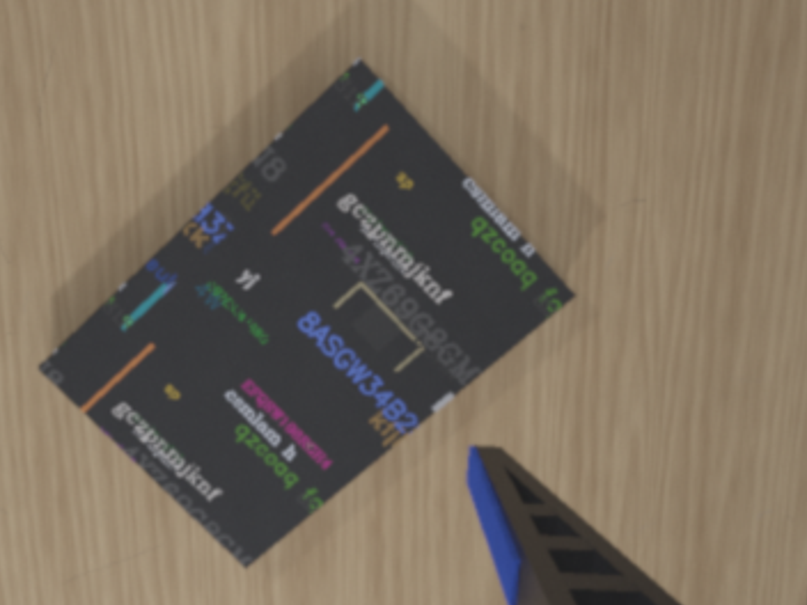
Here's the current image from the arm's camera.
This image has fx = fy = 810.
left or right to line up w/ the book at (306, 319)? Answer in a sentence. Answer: Relative to the end effector, the book at (306, 319) falls on the right.
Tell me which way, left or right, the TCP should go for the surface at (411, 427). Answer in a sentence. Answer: Relative to the end effector, the surface at (411, 427) falls on the right.
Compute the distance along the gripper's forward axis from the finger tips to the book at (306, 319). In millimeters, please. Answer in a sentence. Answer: In the pointing direction, the distance still to close between the jaws and the book at (306, 319) is 220 millimeters.
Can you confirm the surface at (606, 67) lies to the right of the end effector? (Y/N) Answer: Y
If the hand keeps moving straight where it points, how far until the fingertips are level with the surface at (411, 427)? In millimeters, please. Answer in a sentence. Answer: Only counting the approach direction, the surface at (411, 427) is forward of the fingertip plane by 220 millimeters.
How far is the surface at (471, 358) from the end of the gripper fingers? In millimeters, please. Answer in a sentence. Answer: Right now, the surface at (471, 358) is 241 millimeters from the gripper tips.
